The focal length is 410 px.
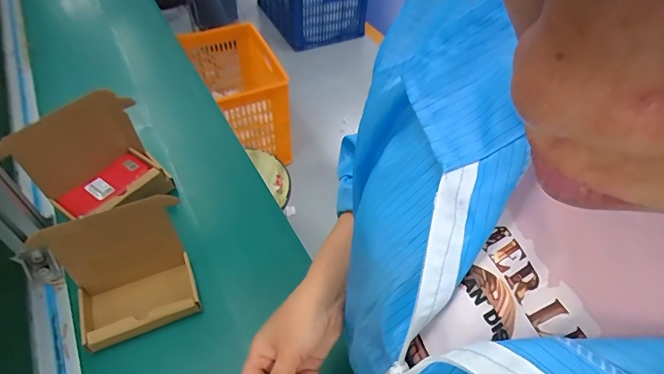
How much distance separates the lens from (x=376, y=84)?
0.27m

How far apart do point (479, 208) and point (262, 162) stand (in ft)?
3.38

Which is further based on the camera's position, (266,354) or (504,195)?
(266,354)

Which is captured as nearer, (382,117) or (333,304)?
(382,117)

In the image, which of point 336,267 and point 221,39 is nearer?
point 336,267

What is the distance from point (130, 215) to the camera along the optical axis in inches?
19.44

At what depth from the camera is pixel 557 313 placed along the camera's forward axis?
0.17m

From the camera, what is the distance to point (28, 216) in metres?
0.51

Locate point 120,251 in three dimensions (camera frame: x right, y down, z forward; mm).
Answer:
(-270, 82, 522)

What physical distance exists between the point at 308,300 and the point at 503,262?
0.675 ft

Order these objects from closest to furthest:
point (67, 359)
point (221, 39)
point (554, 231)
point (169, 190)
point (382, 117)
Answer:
point (554, 231) < point (382, 117) < point (67, 359) < point (169, 190) < point (221, 39)

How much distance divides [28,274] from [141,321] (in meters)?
0.20

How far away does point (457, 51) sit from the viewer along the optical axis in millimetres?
213

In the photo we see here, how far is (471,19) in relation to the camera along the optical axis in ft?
0.68

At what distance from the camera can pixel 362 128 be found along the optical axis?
0.29m

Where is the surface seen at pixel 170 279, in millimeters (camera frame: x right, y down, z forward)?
(-220, 126, 560)

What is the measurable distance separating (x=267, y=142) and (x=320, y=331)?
153.9 centimetres

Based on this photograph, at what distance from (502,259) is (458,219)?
30mm

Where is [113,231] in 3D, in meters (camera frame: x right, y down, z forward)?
(-0.264, 0.054, 0.495)

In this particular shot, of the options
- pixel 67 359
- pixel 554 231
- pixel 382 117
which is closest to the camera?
pixel 554 231

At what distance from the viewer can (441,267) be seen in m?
0.20

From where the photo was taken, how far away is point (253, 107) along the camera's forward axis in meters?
1.66

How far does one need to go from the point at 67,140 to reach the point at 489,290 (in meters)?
0.66
